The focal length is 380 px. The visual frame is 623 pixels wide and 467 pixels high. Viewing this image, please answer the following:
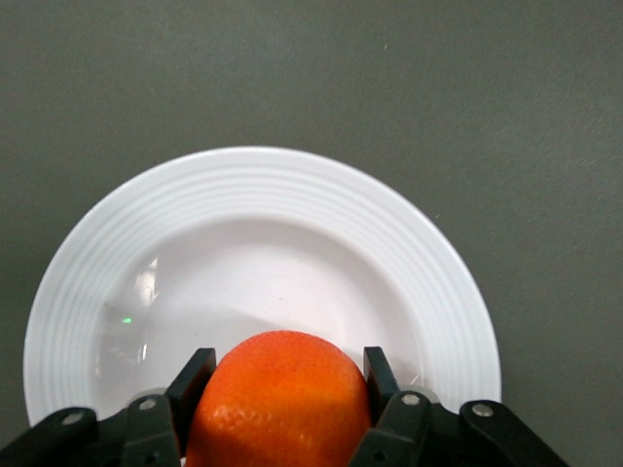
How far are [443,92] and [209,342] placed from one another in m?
0.176

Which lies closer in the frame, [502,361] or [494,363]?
[494,363]

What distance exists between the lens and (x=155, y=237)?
0.175m

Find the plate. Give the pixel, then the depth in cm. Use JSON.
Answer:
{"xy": [292, 195], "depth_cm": 16.6}

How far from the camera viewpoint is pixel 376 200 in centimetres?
16.1

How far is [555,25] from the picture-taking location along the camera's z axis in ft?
0.594

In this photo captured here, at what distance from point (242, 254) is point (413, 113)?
0.111 m

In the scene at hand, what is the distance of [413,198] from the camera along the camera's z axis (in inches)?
7.58

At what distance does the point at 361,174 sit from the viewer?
0.160m

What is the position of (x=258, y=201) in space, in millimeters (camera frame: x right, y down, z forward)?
(-25, -16, 168)

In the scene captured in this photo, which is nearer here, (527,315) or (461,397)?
(461,397)

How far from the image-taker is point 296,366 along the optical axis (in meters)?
0.123

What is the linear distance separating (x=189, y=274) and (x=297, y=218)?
0.067m

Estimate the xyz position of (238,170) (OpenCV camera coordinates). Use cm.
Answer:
(-3.3, -2.9, 16.5)

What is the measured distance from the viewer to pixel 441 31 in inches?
7.27

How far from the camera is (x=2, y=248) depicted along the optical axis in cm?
21.4
